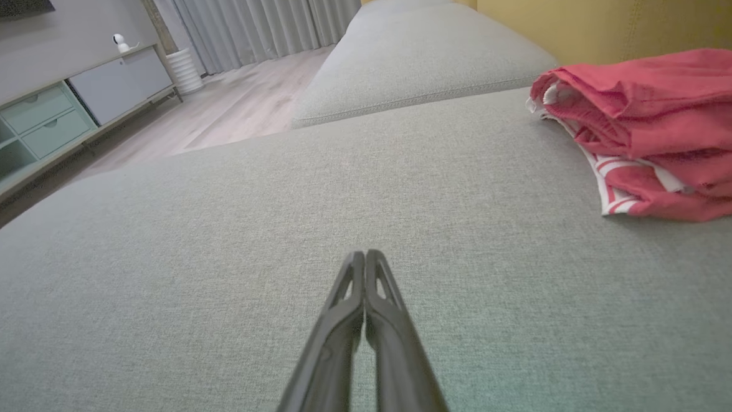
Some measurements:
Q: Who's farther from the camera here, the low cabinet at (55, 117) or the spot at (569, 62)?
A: The farther one is the low cabinet at (55, 117).
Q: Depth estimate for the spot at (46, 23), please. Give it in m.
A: The depth is 2.030 metres.
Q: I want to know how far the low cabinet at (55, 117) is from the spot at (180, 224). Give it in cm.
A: 225.0 centimetres or so.
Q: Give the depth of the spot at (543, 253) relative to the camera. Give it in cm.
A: I'd say 18.3 centimetres.
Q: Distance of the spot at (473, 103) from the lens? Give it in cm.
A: Around 39.3 centimetres.
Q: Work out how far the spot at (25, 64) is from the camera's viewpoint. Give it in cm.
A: 187.2 centimetres, roughly.
